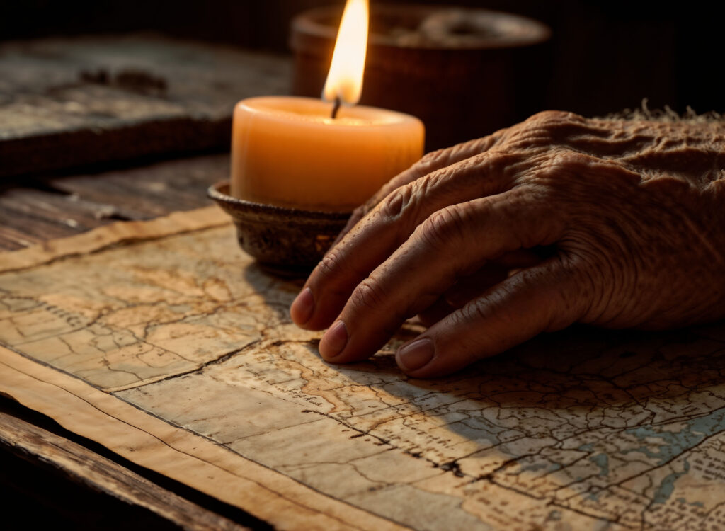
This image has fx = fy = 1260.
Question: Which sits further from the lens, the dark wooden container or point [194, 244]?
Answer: Between point [194, 244] and the dark wooden container, the greater distance from the camera belongs to the dark wooden container.

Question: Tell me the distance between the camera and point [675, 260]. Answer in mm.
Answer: By my estimate, point [675, 260] is 406 millimetres from the camera.

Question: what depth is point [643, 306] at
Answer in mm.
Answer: The distance from the camera to point [643, 306] comes out to 410 millimetres.

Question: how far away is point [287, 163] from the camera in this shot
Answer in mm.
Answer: The distance from the camera to point [287, 163] comes out to 456 millimetres.

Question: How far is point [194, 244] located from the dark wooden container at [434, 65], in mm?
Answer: The distance separating point [194, 244] and the dark wooden container at [434, 65] is roughly 200 millimetres.

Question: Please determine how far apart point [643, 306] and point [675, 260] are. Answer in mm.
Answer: The segment joining point [643, 306] and point [675, 260] has a length of 18 millimetres.

